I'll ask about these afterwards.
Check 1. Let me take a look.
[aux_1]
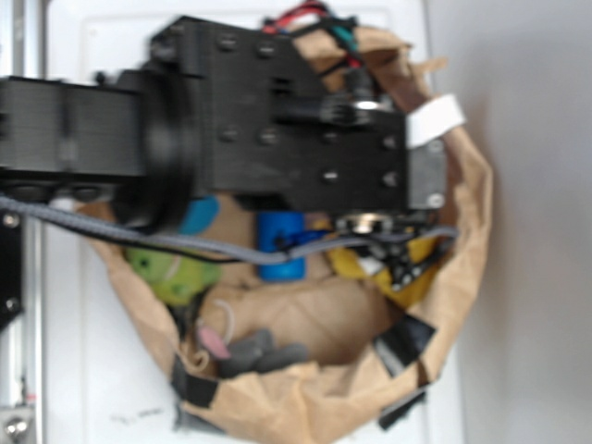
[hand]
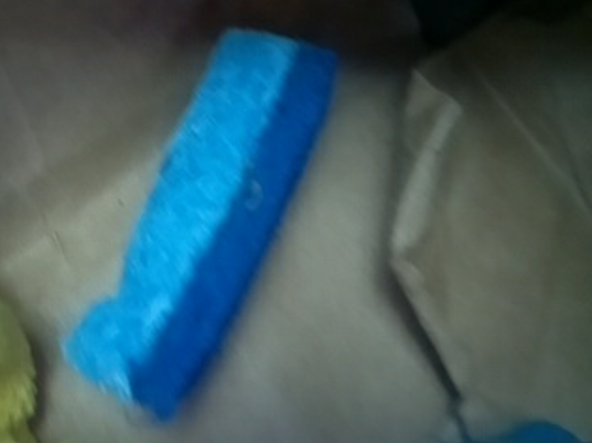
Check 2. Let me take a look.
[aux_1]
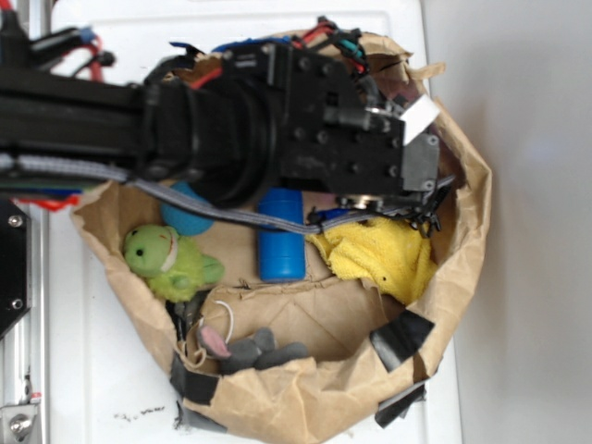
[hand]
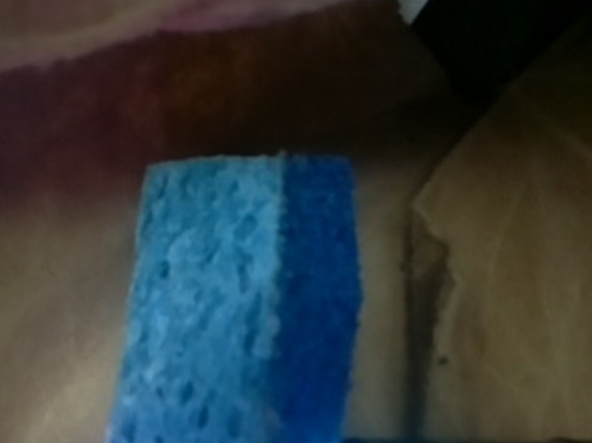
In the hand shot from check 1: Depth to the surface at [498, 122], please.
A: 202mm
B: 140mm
B
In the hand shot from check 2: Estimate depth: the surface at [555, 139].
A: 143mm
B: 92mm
B
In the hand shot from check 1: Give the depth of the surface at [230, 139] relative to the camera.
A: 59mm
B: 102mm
B
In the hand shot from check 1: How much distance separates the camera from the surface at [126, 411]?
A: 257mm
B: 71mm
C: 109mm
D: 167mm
C
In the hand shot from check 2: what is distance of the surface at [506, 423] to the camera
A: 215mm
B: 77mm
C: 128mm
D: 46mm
B
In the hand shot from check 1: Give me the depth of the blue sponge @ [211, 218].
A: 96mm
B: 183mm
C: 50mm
A
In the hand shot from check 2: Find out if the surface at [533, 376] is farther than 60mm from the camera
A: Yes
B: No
A
